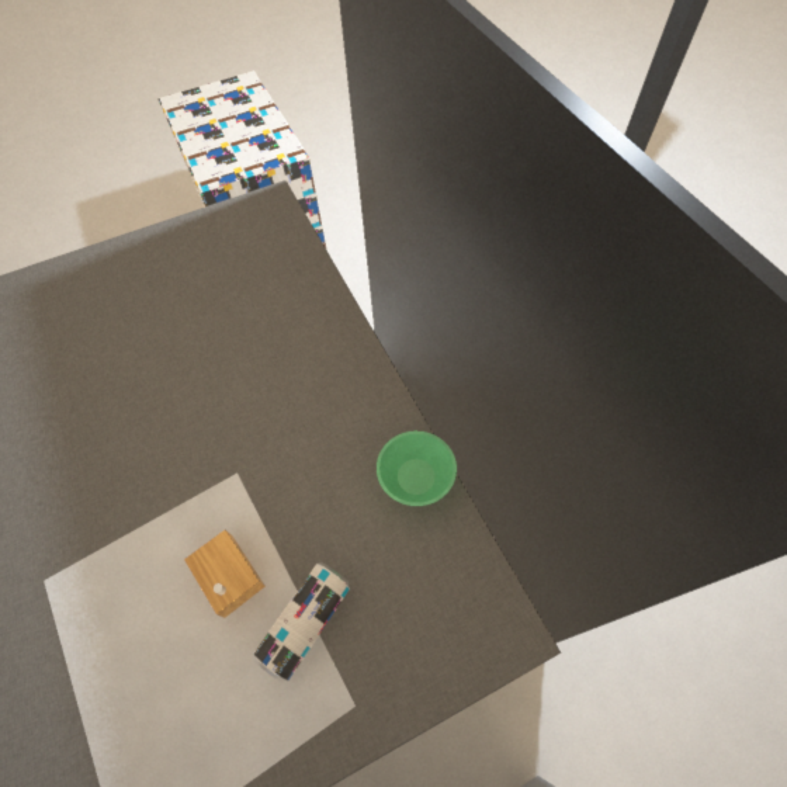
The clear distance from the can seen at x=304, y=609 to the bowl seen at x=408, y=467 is 5 inches.
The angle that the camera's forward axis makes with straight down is 30°.
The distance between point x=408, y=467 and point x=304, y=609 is 10 inches.
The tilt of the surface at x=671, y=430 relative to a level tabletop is 90°.
